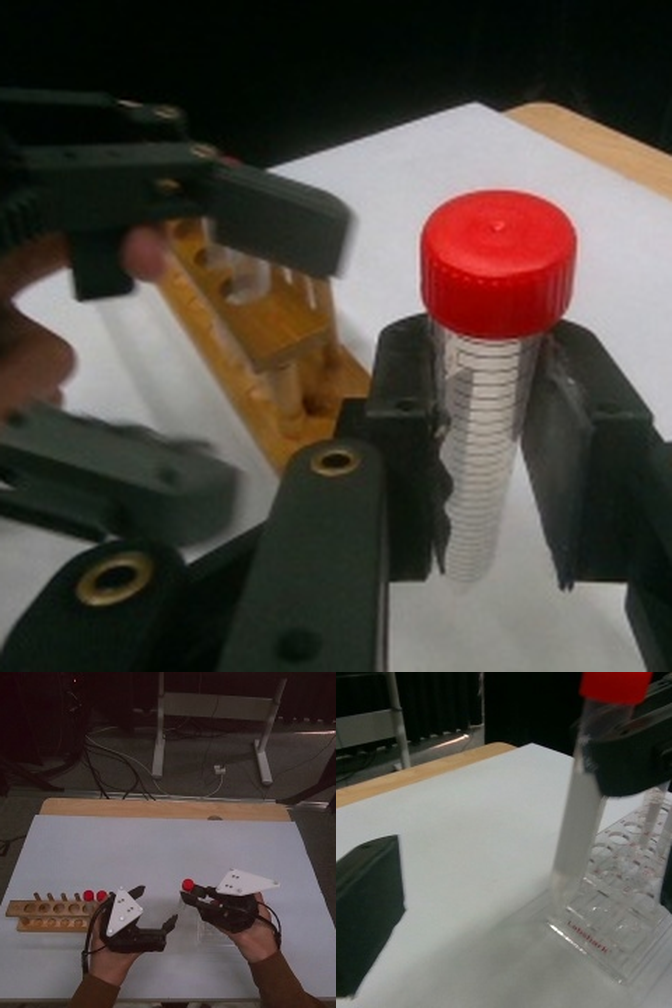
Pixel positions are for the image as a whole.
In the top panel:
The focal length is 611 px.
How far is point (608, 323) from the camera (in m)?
0.373
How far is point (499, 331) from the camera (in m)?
0.069
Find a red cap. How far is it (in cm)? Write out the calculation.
Position in the image: (496, 261)
Edges: (421, 266), (575, 266)
Size in the image = 575 - 421 = 154 px
Physical size ≈ 1.7 cm
Distance from the camera = focal length · physical size / size in the image = 611 · 1.7 / 154 = 6.7 cm
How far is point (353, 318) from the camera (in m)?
0.383
